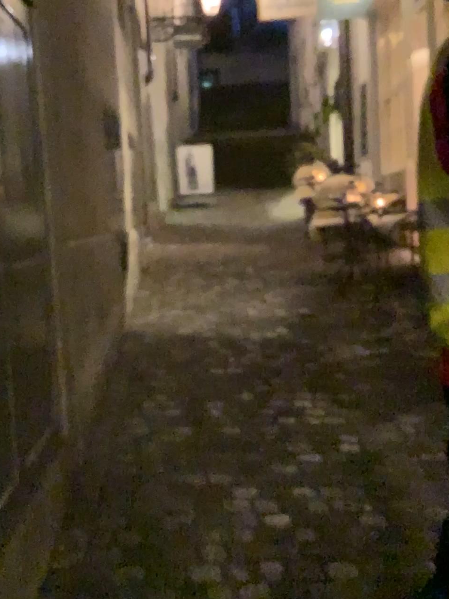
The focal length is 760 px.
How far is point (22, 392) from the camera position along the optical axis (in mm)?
2255

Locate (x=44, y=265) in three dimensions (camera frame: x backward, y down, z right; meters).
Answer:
(-2.65, -0.12, -0.63)

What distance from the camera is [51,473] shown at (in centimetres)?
264

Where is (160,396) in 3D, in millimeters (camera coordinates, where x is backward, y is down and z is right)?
(-3800, 478, -318)

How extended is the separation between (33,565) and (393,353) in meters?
2.89

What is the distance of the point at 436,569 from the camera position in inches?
52.4

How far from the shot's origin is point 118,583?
221 centimetres

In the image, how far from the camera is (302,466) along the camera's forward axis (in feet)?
9.88

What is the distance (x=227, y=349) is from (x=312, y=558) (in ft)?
7.50

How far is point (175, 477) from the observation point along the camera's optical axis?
115 inches

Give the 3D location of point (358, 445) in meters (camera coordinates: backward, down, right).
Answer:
(-3.20, 0.61, 0.56)

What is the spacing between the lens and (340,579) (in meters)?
2.23

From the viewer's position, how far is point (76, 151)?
3473 mm

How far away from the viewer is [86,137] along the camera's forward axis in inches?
148
